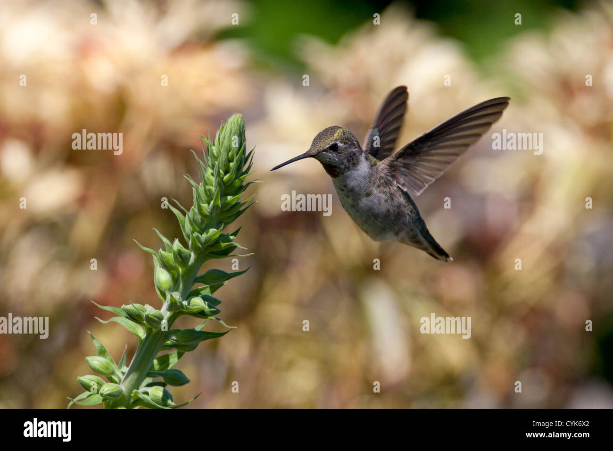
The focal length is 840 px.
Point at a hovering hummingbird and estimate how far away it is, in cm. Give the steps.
Position in the image: (397, 171)
Edges: (340, 200), (509, 99)
Size in pixels = √((509 − 340)² + (200 − 99)²) = 197 px
Actual size ≈ 8.0 cm
Distance = focal length × actual size ÷ size in pixels = 840 × 8.0 ÷ 197 = 34.1 cm
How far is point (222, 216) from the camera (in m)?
0.220
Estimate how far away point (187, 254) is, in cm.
22.0
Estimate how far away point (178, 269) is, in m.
0.224
